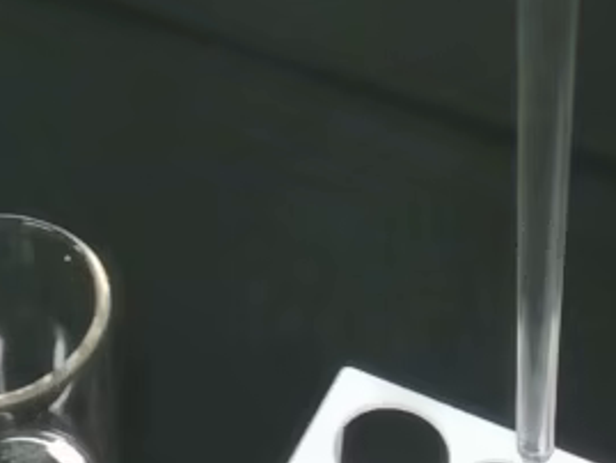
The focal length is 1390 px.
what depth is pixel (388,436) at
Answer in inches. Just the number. 14.8
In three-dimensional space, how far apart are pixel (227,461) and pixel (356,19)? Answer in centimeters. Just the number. 24.4
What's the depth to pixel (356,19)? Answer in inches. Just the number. 25.0
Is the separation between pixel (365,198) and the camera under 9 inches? no
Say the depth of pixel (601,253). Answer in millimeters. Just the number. 542
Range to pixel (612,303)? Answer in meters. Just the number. 0.525
